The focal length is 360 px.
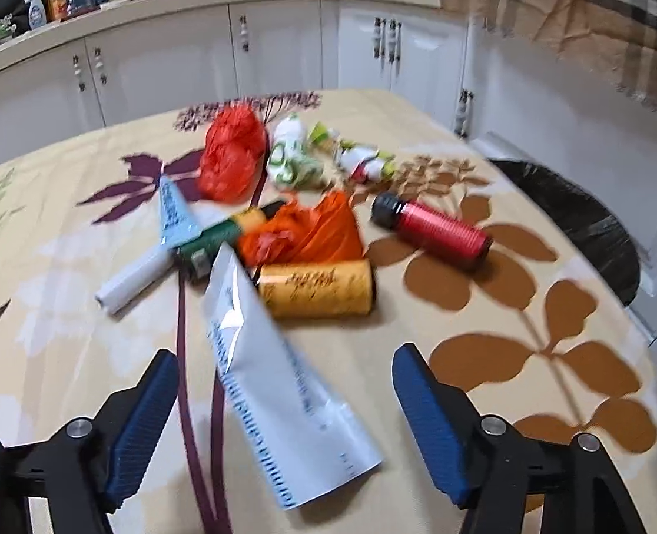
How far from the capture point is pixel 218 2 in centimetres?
79.3

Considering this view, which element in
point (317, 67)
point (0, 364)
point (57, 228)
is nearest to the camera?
point (0, 364)

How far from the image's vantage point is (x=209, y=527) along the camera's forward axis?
0.318 ft

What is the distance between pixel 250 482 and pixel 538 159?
658mm

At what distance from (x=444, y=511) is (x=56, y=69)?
1.21 m

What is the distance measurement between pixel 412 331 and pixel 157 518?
0.13 m

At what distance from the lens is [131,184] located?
25.4cm

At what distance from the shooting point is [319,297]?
155 millimetres

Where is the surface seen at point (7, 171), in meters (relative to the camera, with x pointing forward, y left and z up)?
(0.302, 0.391, 0.120)

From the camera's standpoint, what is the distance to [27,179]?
0.28 metres

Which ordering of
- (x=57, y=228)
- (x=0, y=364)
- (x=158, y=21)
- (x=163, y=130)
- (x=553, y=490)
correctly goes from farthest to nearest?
(x=158, y=21) → (x=163, y=130) → (x=57, y=228) → (x=0, y=364) → (x=553, y=490)

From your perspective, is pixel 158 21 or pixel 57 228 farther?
pixel 158 21

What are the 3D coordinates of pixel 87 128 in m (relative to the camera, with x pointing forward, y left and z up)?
(0.871, 0.731, 0.434)

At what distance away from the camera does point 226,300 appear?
0.13 metres

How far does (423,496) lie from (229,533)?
0.229 feet

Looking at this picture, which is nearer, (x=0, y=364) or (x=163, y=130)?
(x=0, y=364)

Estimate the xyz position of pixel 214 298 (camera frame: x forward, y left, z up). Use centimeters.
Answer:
(13.7, 4.5, -1.3)

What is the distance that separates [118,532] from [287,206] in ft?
0.55

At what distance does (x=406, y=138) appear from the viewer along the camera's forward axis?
311 mm

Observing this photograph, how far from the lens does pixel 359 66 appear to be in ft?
3.22

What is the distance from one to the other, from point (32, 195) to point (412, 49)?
32.88 inches

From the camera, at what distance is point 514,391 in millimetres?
139

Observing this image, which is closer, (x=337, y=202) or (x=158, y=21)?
(x=337, y=202)
